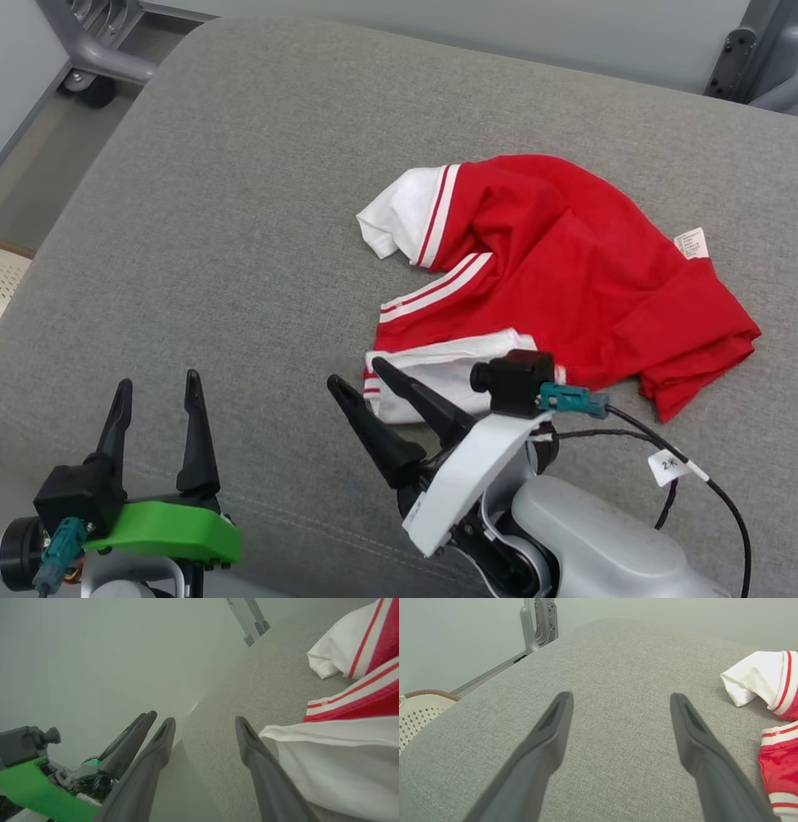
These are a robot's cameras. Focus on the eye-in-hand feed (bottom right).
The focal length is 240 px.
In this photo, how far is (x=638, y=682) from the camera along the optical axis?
1.049 feet

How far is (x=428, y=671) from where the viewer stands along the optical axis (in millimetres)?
632

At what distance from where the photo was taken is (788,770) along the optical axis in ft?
0.677

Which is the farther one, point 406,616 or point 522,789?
point 406,616

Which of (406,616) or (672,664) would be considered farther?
(406,616)

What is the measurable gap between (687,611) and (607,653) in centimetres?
49.1

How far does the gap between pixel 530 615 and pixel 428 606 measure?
0.341m

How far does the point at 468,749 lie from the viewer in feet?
0.825

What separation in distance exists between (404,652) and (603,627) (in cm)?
46.8

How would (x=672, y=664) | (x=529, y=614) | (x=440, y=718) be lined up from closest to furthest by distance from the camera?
(x=440, y=718) < (x=672, y=664) < (x=529, y=614)

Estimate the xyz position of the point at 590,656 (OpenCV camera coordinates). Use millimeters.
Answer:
(-13, -83, 375)

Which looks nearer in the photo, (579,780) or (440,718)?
(579,780)

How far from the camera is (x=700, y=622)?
73.2 centimetres

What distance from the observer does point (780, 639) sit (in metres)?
0.659

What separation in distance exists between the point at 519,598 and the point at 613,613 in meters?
0.325

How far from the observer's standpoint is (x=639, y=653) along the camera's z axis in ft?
1.260

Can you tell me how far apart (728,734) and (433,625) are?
2.254 feet

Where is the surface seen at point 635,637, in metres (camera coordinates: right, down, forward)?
(0.068, -0.135, 0.436)

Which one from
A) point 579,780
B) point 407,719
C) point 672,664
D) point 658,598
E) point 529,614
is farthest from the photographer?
point 529,614

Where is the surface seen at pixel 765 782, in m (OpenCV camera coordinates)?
(0.148, 0.065, 0.208)

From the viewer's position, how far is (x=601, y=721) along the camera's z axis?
0.269 m

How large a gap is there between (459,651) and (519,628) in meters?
0.234

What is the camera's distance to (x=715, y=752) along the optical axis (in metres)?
0.075
